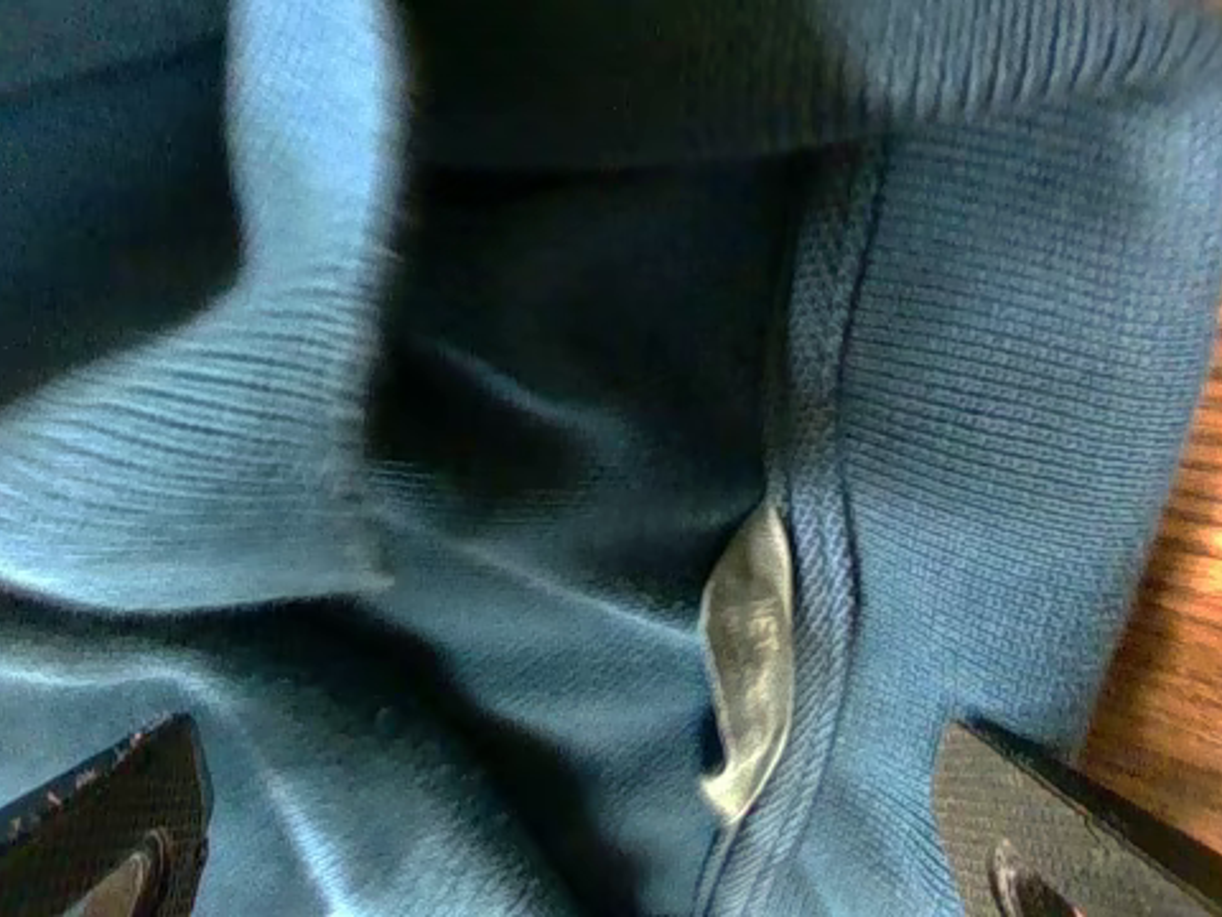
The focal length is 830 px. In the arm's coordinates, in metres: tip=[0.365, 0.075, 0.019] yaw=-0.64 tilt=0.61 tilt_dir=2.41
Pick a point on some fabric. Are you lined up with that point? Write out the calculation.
Fabric: pixel (339, 317)
Going straight down, the gripper lands at: (651, 696)
Offset right in the image ~ -0.023 m
Offset up in the image ~ 0.050 m
Image right, in the arm's axes = (cos(yaw), sin(yaw)) = (cos(-0.64), sin(-0.64)) = (0.802, -0.597)
Image up, in the arm's axes = (-sin(yaw), cos(yaw)) = (0.597, 0.802)
Move = offset right * image right + offset up * image up = -0.023 * (0.802, -0.597) + 0.050 * (0.597, 0.802) = (0.011, 0.054) m
Target = tip + move = (0.365, 0.075) + (0.011, 0.054) = (0.376, 0.129) m
Distance to move = sqrt(0.011**2 + 0.054**2) = 0.055 m
Lined up (within 0.02 m)? 0.055 >= 0.02, so no
